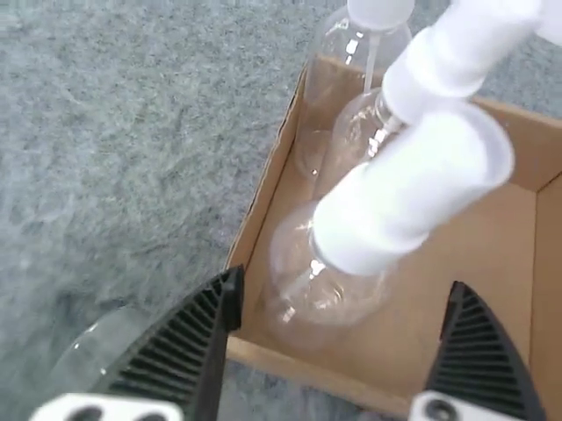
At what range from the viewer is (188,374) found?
0.310 feet

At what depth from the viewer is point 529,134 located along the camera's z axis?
0.875ft

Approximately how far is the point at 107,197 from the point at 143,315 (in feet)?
0.270

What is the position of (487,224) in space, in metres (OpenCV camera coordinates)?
(0.144, 0.009, 0.289)

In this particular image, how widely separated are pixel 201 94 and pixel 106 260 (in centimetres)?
14.2

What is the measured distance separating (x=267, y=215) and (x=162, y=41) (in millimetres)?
174

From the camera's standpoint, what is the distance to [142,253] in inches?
9.62

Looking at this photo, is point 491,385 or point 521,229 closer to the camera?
point 491,385

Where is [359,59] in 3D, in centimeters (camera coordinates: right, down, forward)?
(3.6, -7.8, 20.2)

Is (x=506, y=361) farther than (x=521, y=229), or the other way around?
(x=521, y=229)

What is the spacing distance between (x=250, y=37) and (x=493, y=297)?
0.274 meters

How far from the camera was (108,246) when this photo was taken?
243 mm

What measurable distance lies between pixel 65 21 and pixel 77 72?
0.185 ft

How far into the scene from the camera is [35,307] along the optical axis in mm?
222

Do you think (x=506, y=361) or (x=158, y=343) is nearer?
(x=506, y=361)

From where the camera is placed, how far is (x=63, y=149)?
26.6 cm

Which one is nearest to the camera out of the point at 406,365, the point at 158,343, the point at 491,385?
the point at 491,385

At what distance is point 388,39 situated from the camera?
7.56 inches

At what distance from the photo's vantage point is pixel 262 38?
13.16 inches

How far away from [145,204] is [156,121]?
0.221 feet

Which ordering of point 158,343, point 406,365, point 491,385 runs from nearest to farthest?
point 491,385 → point 158,343 → point 406,365

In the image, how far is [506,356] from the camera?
0.077 meters

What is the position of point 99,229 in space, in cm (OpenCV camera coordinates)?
(-11.7, 1.1, 24.7)
